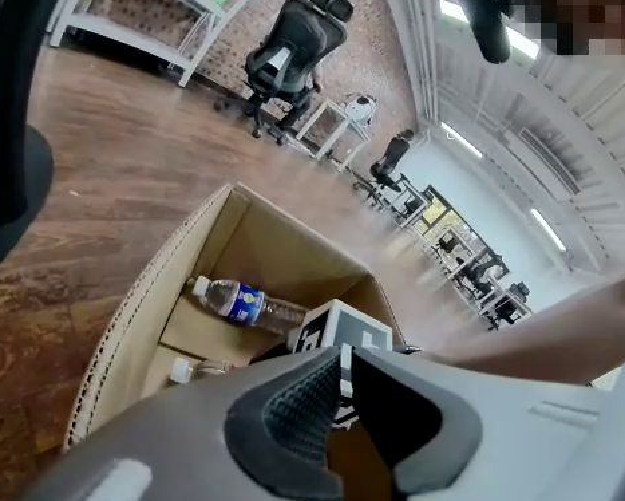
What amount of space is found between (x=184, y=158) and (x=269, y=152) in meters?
0.84

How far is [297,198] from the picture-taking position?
3.403 ft

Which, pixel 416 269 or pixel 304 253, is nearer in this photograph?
pixel 304 253

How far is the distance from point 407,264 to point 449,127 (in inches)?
154.69

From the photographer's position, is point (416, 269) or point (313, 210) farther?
point (416, 269)

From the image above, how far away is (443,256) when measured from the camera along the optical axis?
4.44 m

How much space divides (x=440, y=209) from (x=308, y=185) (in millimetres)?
4405

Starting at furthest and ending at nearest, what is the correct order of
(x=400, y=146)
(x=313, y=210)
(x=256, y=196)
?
1. (x=400, y=146)
2. (x=313, y=210)
3. (x=256, y=196)

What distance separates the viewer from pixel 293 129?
110.91 inches

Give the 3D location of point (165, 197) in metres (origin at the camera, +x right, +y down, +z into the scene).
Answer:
(-0.366, -0.127, 0.453)

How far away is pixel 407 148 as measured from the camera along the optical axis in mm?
2589

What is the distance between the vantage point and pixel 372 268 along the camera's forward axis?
3.415 ft

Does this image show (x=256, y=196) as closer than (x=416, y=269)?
Yes

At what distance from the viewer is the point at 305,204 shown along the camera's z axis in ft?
3.47

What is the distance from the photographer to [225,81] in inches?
68.69

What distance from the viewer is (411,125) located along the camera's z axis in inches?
178.48

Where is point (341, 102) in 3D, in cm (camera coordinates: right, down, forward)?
(40.2, -241.2, 285.0)

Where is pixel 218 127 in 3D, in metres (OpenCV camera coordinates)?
(-0.556, -0.692, 1.042)

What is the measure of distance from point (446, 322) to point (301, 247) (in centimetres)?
152.3

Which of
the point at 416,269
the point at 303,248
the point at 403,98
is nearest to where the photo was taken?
the point at 303,248

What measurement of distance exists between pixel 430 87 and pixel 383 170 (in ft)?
7.91

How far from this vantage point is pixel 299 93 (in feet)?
4.40

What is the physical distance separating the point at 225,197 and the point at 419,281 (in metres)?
1.70
